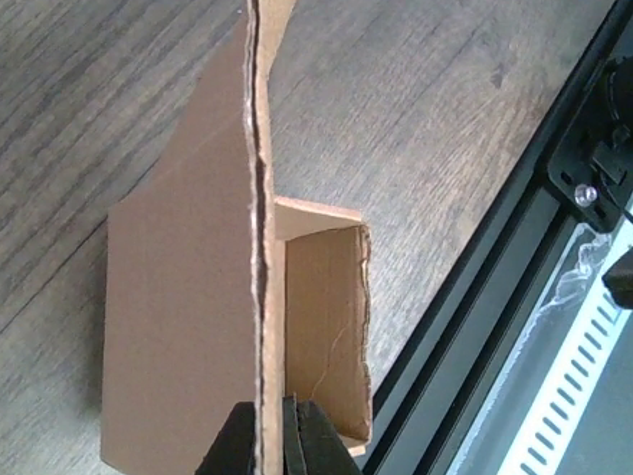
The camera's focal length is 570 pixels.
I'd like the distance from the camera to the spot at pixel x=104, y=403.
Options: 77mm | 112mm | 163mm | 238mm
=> 238mm
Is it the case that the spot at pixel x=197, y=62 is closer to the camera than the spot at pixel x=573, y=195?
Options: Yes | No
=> Yes
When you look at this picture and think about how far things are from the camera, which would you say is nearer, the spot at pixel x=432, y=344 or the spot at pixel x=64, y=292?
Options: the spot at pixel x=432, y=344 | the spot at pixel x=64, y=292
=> the spot at pixel x=64, y=292
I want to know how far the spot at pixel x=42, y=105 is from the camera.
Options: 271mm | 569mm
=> 271mm
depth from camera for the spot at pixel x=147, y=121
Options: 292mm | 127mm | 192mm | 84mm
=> 292mm
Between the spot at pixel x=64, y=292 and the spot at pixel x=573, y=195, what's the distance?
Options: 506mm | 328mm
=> 328mm
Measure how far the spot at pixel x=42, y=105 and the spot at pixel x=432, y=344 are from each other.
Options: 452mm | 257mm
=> 257mm
